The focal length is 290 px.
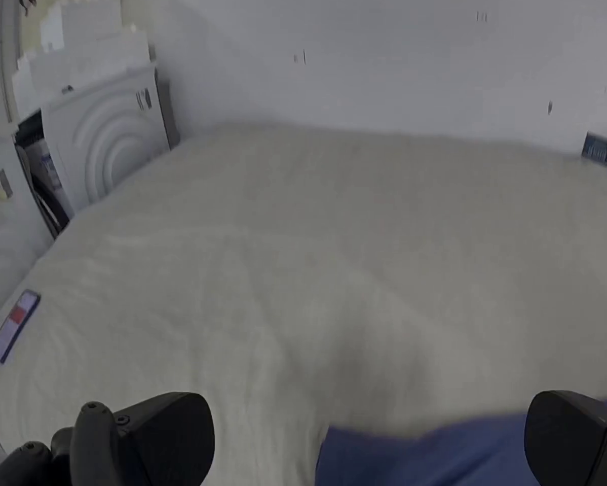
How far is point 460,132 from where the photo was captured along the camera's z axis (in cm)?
92.4

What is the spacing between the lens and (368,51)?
0.855 m

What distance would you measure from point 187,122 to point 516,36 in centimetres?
138.2

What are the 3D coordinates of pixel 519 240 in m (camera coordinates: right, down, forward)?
(0.385, -0.007, 0.415)

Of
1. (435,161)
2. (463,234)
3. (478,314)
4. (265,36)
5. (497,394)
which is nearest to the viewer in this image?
(497,394)

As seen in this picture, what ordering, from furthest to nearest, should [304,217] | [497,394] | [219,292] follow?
1. [304,217]
2. [219,292]
3. [497,394]

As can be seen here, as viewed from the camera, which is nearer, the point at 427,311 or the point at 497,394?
the point at 497,394

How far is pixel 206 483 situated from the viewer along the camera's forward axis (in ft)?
0.697

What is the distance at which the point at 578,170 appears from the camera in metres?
0.646

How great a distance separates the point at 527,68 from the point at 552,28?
0.672 ft

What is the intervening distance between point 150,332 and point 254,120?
993 mm

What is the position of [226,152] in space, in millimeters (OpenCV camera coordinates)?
(-243, -271, 844)

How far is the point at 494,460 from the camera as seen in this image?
7.14 inches

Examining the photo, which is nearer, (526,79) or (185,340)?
(185,340)

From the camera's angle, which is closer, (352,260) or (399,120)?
(352,260)

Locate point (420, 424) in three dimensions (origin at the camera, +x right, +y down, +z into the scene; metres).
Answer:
(0.108, 0.184, 0.233)

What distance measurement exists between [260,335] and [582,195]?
86.0 centimetres

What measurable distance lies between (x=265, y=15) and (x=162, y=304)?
1025mm

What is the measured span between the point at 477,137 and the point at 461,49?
349mm

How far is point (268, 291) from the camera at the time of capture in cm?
39.6

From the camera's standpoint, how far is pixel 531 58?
0.661 m

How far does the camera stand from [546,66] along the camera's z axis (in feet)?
2.135

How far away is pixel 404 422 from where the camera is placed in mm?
238
